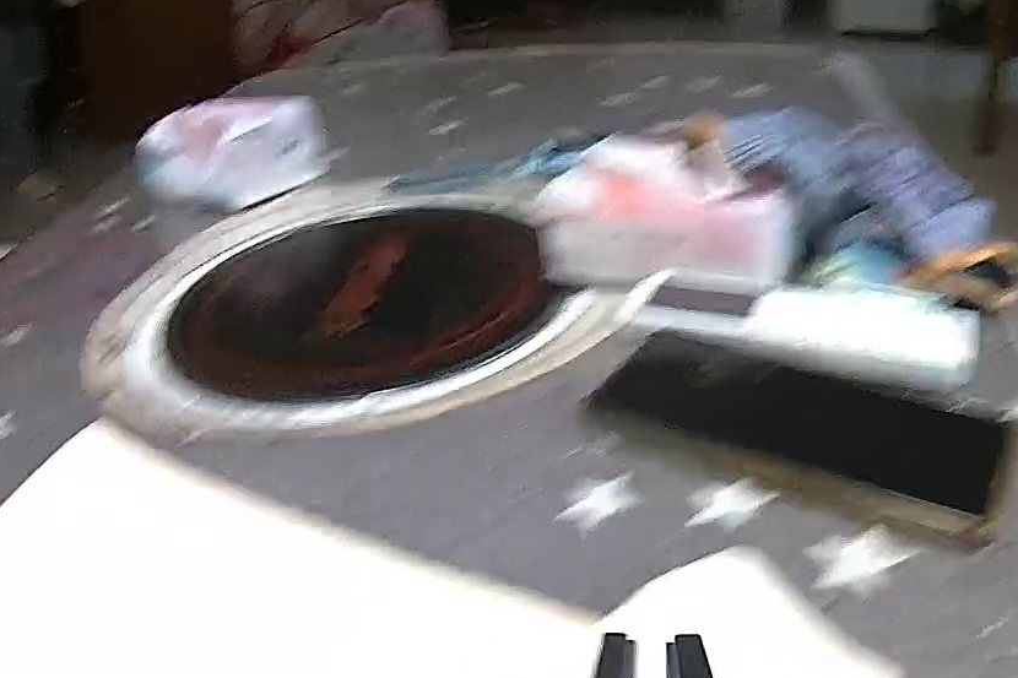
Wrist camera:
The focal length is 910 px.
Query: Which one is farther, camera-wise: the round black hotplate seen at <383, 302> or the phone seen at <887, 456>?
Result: the round black hotplate
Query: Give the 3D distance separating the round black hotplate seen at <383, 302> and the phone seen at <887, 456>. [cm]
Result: 28.1 cm
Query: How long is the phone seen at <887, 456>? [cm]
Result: 16.2 cm
